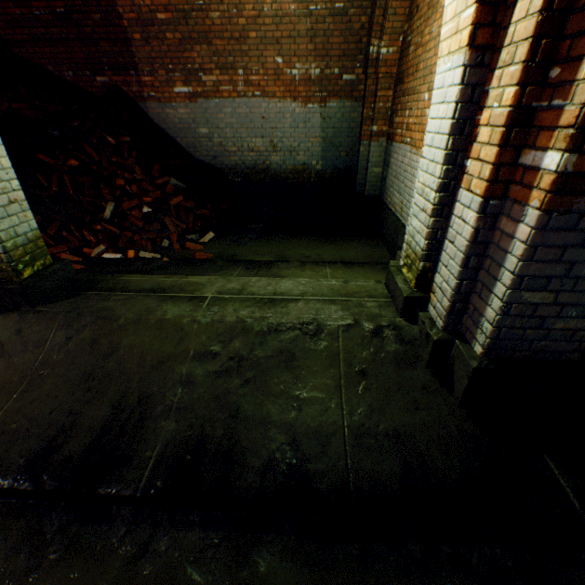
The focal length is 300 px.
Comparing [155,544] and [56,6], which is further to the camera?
[56,6]

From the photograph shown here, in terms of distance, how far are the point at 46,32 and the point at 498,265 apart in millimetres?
8521

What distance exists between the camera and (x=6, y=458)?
1915 mm

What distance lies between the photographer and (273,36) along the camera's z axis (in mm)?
5551

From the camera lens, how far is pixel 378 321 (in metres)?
2.60

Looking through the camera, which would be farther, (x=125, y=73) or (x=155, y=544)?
(x=125, y=73)

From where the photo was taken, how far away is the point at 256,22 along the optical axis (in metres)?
5.41

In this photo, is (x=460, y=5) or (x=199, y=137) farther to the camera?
(x=199, y=137)

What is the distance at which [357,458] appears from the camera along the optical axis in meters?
1.90

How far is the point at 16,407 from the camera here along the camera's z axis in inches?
86.8

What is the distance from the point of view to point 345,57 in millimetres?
5700

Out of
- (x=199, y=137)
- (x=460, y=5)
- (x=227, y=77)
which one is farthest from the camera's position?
(x=199, y=137)

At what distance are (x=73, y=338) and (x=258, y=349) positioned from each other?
1.61m

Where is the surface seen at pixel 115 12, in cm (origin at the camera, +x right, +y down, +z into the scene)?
(-319, -504, 539)

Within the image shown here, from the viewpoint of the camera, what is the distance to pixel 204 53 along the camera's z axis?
5771mm

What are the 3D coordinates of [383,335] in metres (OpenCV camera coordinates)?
(0.77, 0.37, 2.52)

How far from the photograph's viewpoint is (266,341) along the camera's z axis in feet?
8.26

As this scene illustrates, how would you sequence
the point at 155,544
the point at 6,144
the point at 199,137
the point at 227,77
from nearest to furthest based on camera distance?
the point at 155,544
the point at 6,144
the point at 227,77
the point at 199,137

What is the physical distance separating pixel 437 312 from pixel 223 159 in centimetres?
611

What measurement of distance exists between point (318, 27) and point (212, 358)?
623cm

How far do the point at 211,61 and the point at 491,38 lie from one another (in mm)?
5814

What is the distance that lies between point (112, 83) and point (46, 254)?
16.9ft

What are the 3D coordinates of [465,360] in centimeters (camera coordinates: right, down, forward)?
(120, 48, 207)
